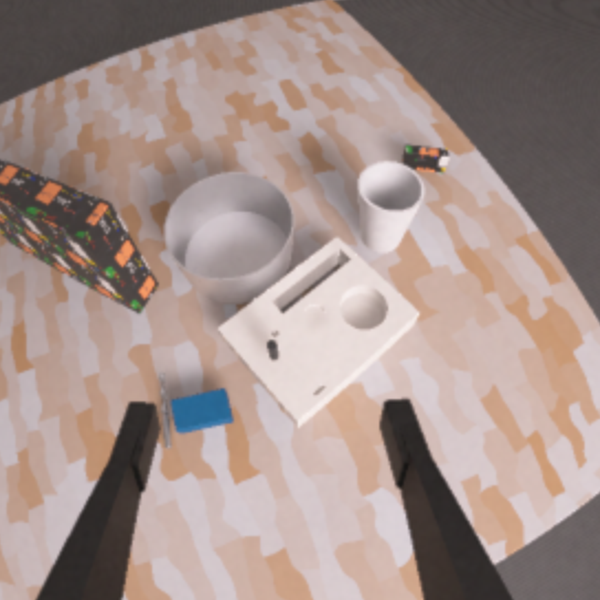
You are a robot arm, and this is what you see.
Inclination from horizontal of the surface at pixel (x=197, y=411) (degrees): 1
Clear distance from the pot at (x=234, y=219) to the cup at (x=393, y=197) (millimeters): 72
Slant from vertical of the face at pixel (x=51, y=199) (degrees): 90
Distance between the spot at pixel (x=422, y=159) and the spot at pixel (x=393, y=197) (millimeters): 102
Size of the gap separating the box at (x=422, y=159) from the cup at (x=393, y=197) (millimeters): 88
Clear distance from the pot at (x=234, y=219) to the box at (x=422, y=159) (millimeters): 187
